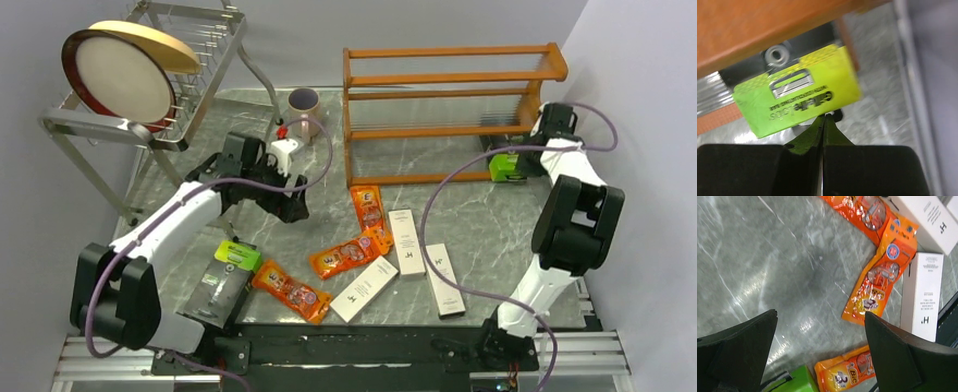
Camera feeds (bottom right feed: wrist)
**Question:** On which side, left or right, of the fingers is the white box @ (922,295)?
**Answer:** right

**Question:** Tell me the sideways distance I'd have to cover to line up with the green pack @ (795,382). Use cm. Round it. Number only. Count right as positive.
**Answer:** -4

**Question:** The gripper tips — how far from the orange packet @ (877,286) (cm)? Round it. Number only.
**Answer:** 16

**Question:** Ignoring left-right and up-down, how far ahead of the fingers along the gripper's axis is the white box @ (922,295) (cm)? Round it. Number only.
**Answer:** 10

